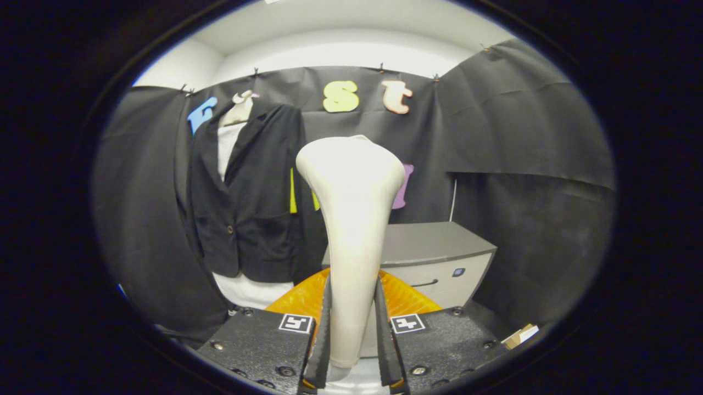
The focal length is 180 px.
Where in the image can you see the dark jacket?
(246, 202)

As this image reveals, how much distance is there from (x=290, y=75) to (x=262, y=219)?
3.302 ft

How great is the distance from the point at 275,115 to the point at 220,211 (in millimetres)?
369

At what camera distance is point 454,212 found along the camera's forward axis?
0.944 meters

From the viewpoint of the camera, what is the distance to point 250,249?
437mm

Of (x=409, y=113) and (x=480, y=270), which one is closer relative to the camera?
(x=480, y=270)

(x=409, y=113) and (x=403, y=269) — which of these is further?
(x=409, y=113)

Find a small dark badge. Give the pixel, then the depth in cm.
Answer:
(458, 272), 42.4 cm

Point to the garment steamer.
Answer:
[352,219]

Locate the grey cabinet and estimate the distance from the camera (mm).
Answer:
(433, 246), 496 mm

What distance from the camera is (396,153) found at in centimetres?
90.7

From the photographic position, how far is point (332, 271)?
12.0 centimetres

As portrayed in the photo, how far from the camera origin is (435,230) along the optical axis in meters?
0.634

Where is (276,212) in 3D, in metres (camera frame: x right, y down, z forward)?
(-0.216, 0.038, 0.442)

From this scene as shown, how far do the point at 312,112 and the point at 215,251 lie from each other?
882mm

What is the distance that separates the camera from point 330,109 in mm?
837

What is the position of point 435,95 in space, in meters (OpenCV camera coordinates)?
(0.505, -0.770, 0.855)

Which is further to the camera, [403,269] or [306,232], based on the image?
[306,232]

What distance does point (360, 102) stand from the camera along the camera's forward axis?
2.773ft

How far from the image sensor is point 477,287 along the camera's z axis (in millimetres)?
440

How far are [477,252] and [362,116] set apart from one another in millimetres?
900
